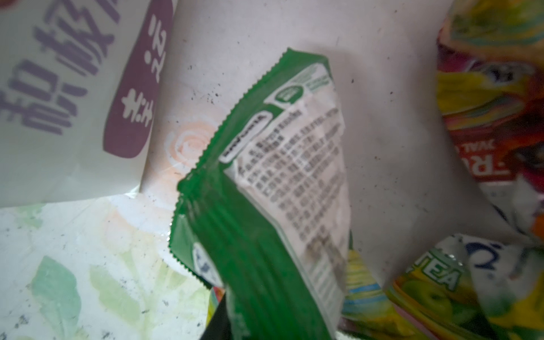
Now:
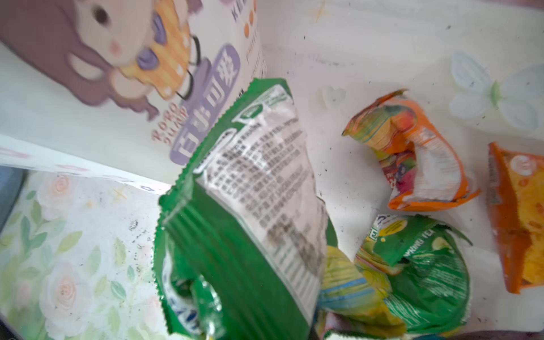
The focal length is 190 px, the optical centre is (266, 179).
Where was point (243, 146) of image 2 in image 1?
moved
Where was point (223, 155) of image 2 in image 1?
moved
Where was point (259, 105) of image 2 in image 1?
moved
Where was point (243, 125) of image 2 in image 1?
moved
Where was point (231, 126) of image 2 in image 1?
moved
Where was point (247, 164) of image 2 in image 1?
moved
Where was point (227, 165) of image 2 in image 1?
moved
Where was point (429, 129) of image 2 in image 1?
out of view
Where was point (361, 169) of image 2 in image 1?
[407, 131]
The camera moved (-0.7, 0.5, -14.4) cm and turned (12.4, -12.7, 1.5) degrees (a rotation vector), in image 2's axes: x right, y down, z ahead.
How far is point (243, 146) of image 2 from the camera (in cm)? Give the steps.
Same point in image 1: it moved, so can't triangulate
Depth by eye: about 6.5 cm
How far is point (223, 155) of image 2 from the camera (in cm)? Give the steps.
Same point in image 1: it moved, so can't triangulate
Depth by eye: about 6.3 cm
